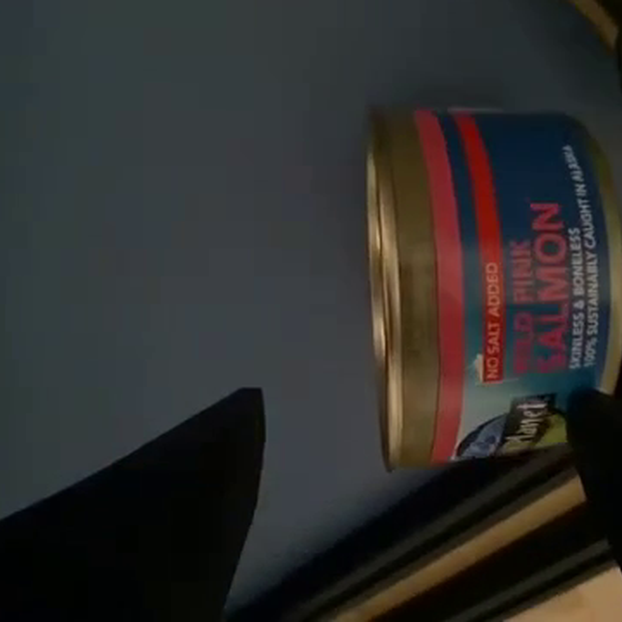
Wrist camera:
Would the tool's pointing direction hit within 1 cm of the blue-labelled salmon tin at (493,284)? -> no
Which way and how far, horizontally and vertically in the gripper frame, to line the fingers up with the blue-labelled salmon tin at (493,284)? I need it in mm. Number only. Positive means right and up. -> (13, 23)
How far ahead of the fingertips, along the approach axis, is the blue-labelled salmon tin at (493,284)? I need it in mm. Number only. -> 7
